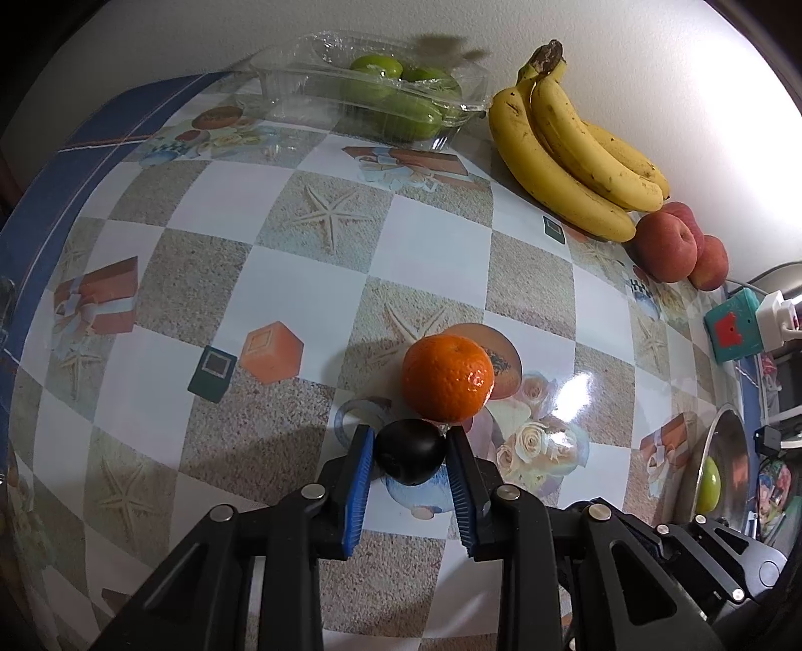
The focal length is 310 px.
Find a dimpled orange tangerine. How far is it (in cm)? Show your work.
Pixel: (448, 377)
Edge pixels: (401, 378), (493, 378)
Span in the image = 493 - 401 = 92 px
Actual span ≈ 3.8 cm
Depth = focal length * actual span / span in the image = 310 * 3.8 / 92 = 12.8 cm
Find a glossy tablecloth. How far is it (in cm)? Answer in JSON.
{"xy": [210, 211], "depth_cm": 14.5}
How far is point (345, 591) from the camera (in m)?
0.11
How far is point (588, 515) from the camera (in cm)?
6.4
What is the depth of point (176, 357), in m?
0.12
